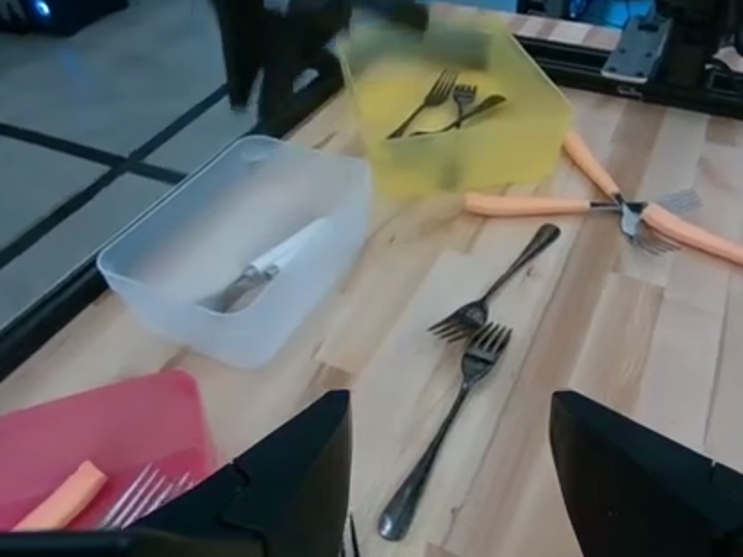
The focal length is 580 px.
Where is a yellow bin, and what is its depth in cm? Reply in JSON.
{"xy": [502, 150], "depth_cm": 52.0}
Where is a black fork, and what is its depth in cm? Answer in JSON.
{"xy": [490, 340], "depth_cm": 41.4}
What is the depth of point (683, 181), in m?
0.541
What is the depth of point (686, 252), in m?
0.474
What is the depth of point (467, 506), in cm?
33.5
